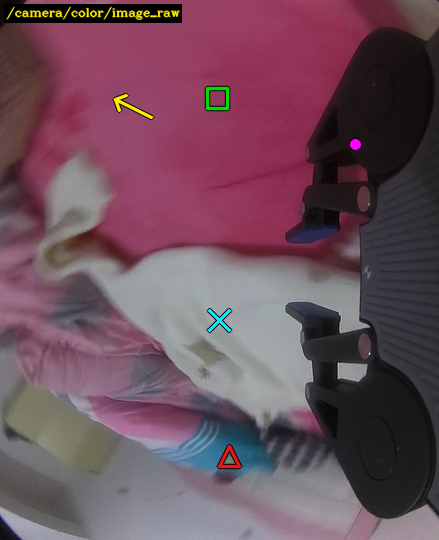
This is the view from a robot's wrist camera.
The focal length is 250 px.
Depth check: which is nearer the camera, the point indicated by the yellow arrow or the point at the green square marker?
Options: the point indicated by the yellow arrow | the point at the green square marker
the point at the green square marker

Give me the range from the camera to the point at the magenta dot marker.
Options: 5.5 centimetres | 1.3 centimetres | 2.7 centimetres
5.5 centimetres

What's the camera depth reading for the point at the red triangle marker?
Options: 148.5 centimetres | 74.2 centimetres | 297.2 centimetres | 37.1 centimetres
74.2 centimetres

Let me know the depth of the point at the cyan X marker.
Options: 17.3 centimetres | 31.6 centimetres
31.6 centimetres

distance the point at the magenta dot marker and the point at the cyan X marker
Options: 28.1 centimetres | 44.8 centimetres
28.1 centimetres

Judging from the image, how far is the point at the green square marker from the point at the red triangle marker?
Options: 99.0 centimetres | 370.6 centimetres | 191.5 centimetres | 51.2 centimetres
99.0 centimetres

